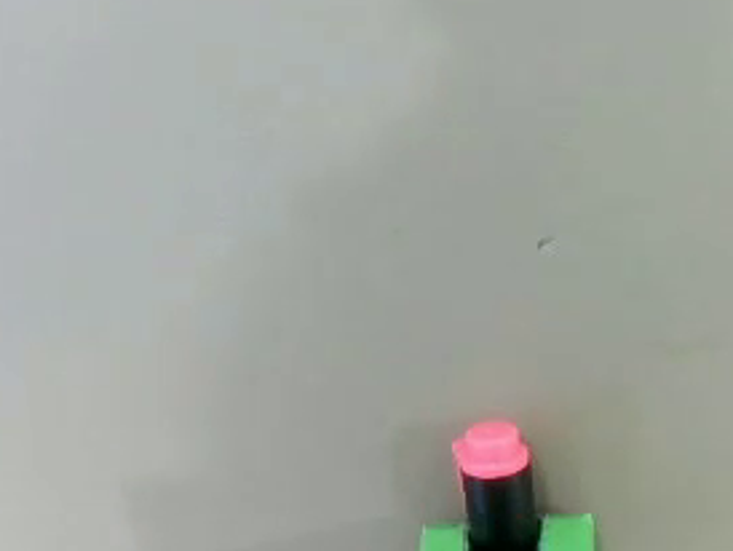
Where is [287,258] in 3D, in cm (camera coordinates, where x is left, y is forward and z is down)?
(1.2, 14.9, -0.3)

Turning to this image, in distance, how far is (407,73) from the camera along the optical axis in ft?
0.451

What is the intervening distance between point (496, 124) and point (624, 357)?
40mm

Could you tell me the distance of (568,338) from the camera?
5.66 inches

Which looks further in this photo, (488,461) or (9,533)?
(9,533)

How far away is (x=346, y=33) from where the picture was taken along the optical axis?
0.138 metres

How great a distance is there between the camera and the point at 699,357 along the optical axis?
0.460 feet

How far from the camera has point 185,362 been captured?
0.157 m

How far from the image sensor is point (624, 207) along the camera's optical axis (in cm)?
13.7

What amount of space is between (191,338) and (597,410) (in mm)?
66

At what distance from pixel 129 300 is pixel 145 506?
38mm

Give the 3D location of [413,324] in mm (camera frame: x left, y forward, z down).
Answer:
(-7, 148, 8)

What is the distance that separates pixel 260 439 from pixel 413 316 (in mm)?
34

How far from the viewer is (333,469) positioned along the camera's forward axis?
0.158 m

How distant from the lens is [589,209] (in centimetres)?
13.8

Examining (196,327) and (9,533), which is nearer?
(196,327)

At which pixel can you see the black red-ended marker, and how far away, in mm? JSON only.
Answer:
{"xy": [496, 514], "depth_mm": 139}
